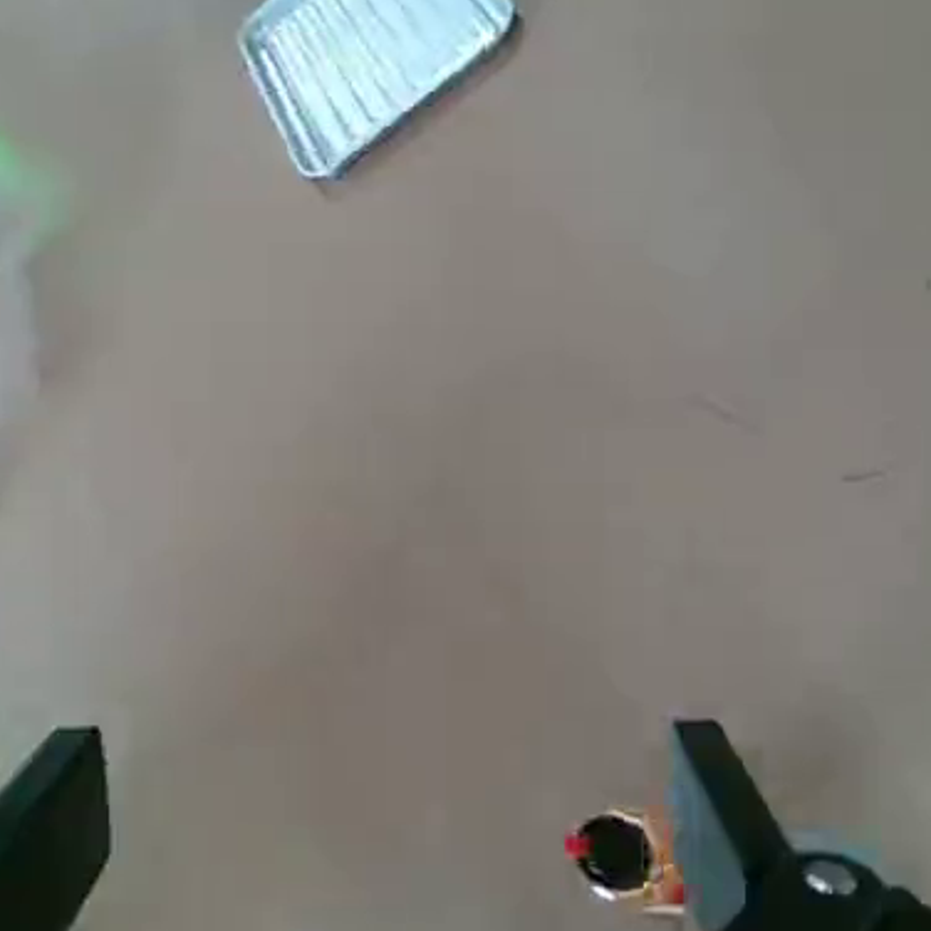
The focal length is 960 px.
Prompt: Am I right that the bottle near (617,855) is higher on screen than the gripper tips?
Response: no

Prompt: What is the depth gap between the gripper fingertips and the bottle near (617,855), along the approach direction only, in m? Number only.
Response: 0.151

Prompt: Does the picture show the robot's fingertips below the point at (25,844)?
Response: no

